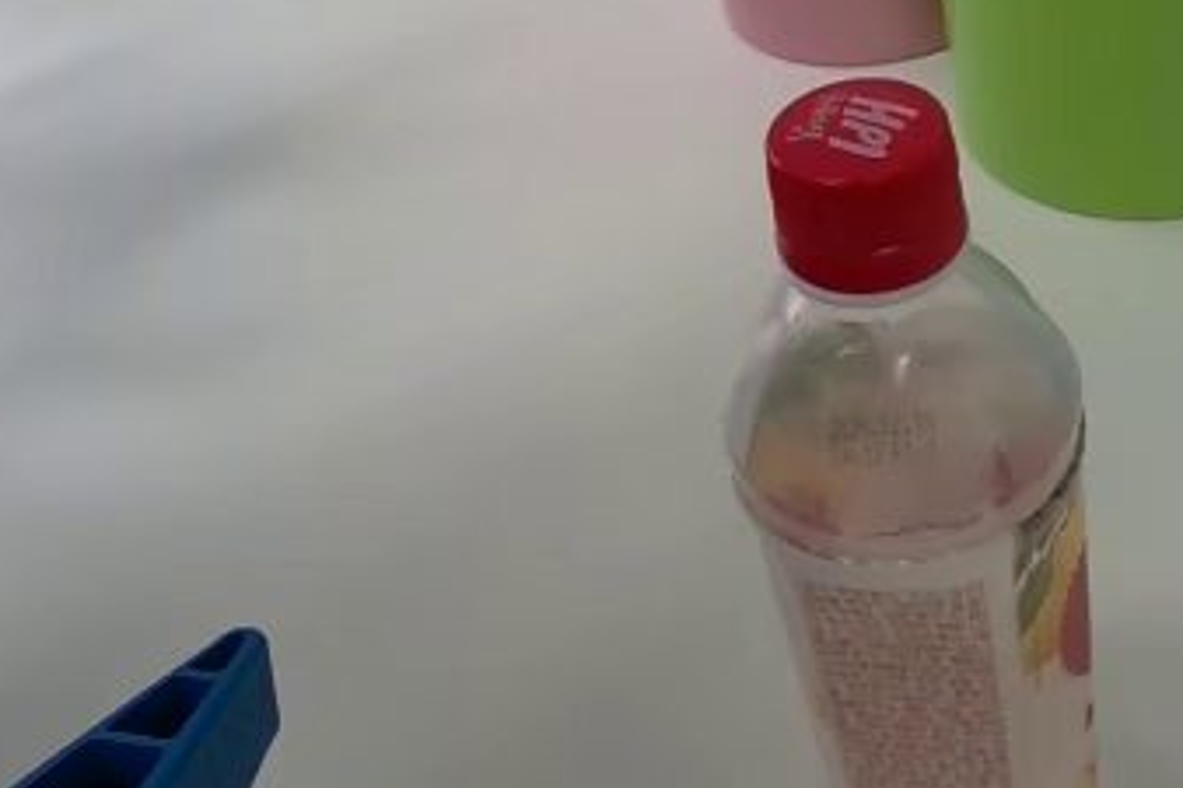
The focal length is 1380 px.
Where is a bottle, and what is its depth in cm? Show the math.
Location: (908, 453)
Endpoints: (745, 507), (1081, 495)
Apparent size = √((1081 - 745)² + (507 - 495)²) = 336 px
True size ≈ 6.1 cm
Distance from the camera = focal length · true size / apparent size = 1380 · 6.1 / 336 = 25.1 cm
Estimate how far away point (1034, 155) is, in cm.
50.9
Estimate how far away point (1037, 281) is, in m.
0.489
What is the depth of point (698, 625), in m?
0.401
